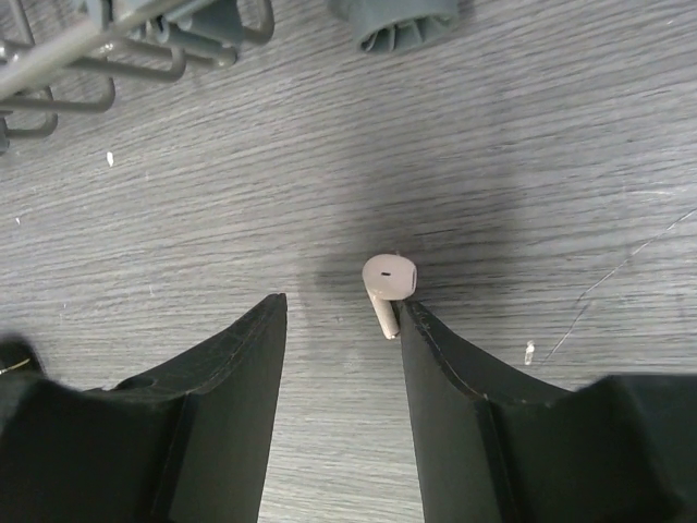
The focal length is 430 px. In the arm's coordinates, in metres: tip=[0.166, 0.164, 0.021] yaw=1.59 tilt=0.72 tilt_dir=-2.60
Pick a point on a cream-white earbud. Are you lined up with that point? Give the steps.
Cream-white earbud: at (388, 272)
Spot straight below the gripper: (354, 302)
Offset right in the picture ≈ 0.014 m
Offset up in the picture ≈ 0.014 m
Picture right, in the arm's axes = (cos(yaw), sin(yaw)) = (cos(1.59), sin(1.59)) = (-0.019, 1.000)
Picture up, in the arm's axes = (-sin(yaw), cos(yaw)) = (-1.000, -0.019)
Move = offset right * picture right + offset up * picture up = 0.014 * (-0.019, 1.000) + 0.014 * (-1.000, -0.019) = (-0.014, 0.014) m
Goal = tip + move = (0.166, 0.164) + (-0.014, 0.014) = (0.152, 0.178) m
Length of the move = sqrt((-0.014)^2 + 0.014^2) = 0.01980 m
Lined up (within 0.02 m)? 0.01980 < 0.02, so yes
